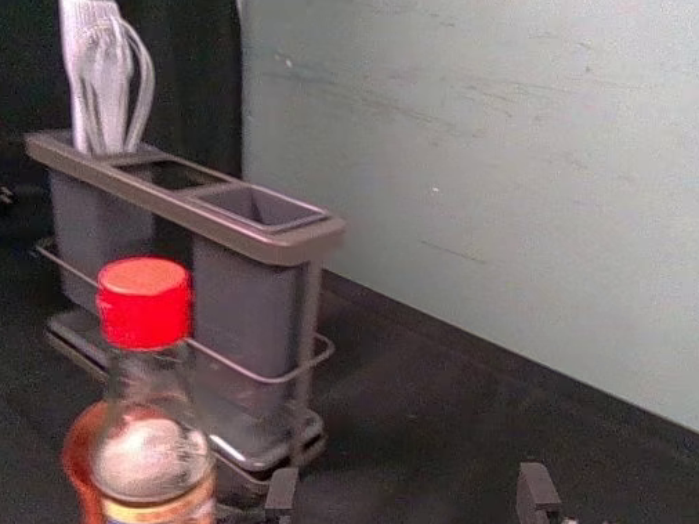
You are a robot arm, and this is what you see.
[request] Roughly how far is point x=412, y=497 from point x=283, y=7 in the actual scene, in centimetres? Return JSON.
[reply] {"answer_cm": 84.9}
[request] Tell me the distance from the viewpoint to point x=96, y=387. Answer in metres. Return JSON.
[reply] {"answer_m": 0.391}
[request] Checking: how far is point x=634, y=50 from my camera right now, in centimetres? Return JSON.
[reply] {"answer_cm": 64.9}
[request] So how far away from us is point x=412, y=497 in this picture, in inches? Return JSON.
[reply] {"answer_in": 13.2}
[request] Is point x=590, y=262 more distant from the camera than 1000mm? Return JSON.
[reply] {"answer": false}
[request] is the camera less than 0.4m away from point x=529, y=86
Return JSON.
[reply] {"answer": false}
